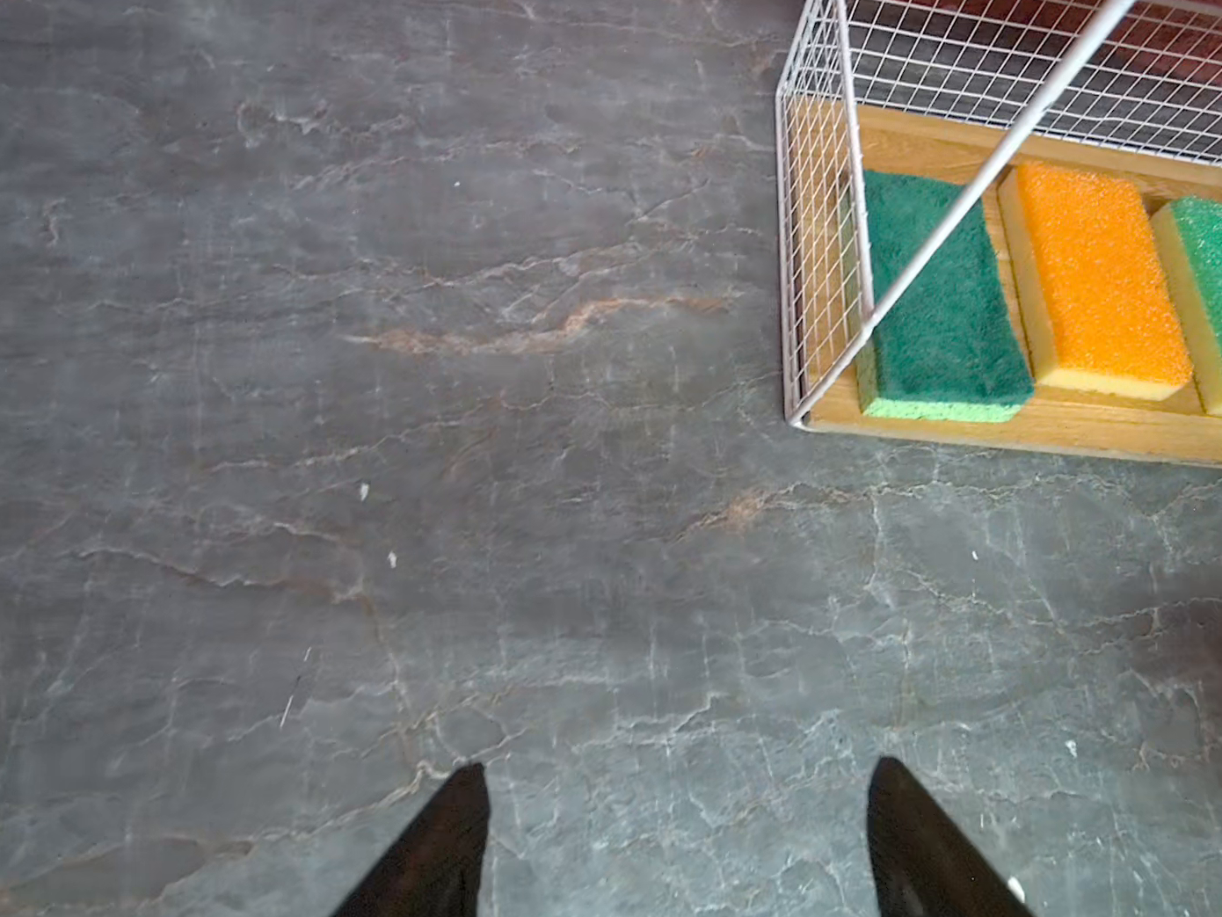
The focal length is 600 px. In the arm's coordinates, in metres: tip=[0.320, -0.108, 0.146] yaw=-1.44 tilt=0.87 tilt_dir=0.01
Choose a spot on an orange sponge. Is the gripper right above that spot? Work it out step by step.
Orange sponge: at (1102, 325)
Going straight down, the gripper lands at: (618, 754)
Offset right in the picture ≈ 0.223 m
Offset up in the picture ≈ 0.171 m
Picture right, in the arm's axes = (cos(yaw), sin(yaw)) = (cos(-1.44), sin(-1.44)) = (0.130, -0.991)
Picture up, in the arm's axes = (-sin(yaw), cos(yaw)) = (0.991, 0.130)
Move = offset right * picture right + offset up * picture up = 0.223 * (0.130, -0.991) + 0.171 * (0.991, 0.130) = (0.198, -0.199) m
Goal = tip + move = (0.320, -0.108) + (0.198, -0.199) = (0.518, -0.307) m
Distance to move = sqrt(0.198^2 + (-0.199)^2) = 0.281 m
Lined up (within 0.02 m)? 0.281 >= 0.02, so no
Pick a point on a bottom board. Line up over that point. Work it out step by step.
Bottom board: at (1067, 421)
Going straight down, the gripper lands at: (618, 754)
Offset right in the picture ≈ 0.210 m
Offset up in the picture ≈ 0.133 m
Picture right, in the arm's axes = (cos(yaw), sin(yaw)) = (cos(-1.44), sin(-1.44)) = (0.130, -0.991)
Picture up, in the arm's axes = (-sin(yaw), cos(yaw)) = (0.991, 0.130)
Move = offset right * picture right + offset up * picture up = 0.210 * (0.130, -0.991) + 0.133 * (0.991, 0.130) = (0.159, -0.191) m
Goal = tip + move = (0.320, -0.108) + (0.159, -0.191) = (0.479, -0.299) m
Distance to move = sqrt(0.159^2 + (-0.191)^2) = 0.249 m
Lined up before moving (within 0.02 m)? 0.249 >= 0.02, so no
